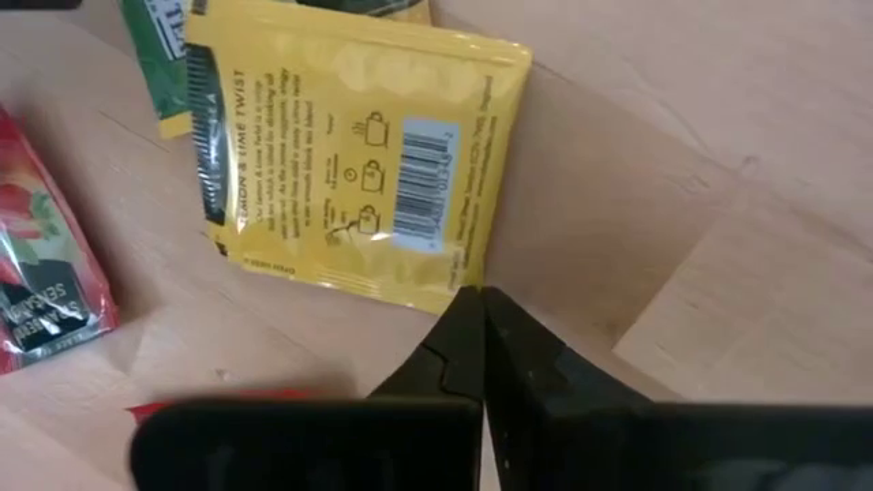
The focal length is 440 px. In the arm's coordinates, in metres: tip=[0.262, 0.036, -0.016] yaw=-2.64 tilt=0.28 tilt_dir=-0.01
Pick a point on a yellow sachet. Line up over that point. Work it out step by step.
Yellow sachet: pixel (352, 107)
Spot straight below the gripper: (477, 317)
Offset right in the image ≈ -0.027 m
Offset up in the image ≈ 0.050 m
Image right, in the arm's axes = (cos(yaw), sin(yaw)) = (cos(-2.64), sin(-2.64)) = (-0.877, -0.481)
Image up, in the arm's axes = (-sin(yaw), cos(yaw)) = (0.481, -0.877)
Move = offset right * image right + offset up * image up = -0.027 * (-0.877, -0.481) + 0.050 * (0.481, -0.877) = (0.048, -0.031) m
Goal = tip + move = (0.262, 0.036) + (0.048, -0.031) = (0.310, 0.005) m
Length of the move = sqrt(0.048^2 + (-0.031)^2) = 0.057 m
Already lined up (within 0.02 m)? 0.057 >= 0.02, so no
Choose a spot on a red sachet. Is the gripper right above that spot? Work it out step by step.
Red sachet: pixel (59, 313)
Spot straight below the gripper: (477, 317)
Offset right in the image ≈ -0.127 m
Offset up in the image ≈ -0.009 m
Image right, in the arm's axes = (cos(yaw), sin(yaw)) = (cos(-2.64), sin(-2.64)) = (-0.877, -0.481)
Image up, in the arm's axes = (-sin(yaw), cos(yaw)) = (0.481, -0.877)
Move = offset right * image right + offset up * image up = -0.127 * (-0.877, -0.481) + (-0.009) * (0.481, -0.877) = (0.107, 0.069) m
Goal = tip + move = (0.262, 0.036) + (0.107, 0.069) = (0.369, 0.105) m
Length of the move = sqrt(0.107^2 + 0.069^2) = 0.127 m
Lined up (within 0.02 m)? 0.127 >= 0.02, so no
